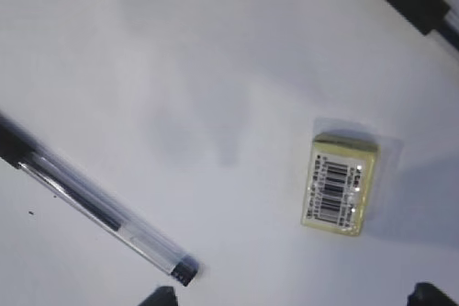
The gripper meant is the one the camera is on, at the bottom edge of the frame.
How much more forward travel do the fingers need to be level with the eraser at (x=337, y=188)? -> Approximately 4.2cm.
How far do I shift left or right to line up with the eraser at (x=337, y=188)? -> Just about 1.7cm to the right.
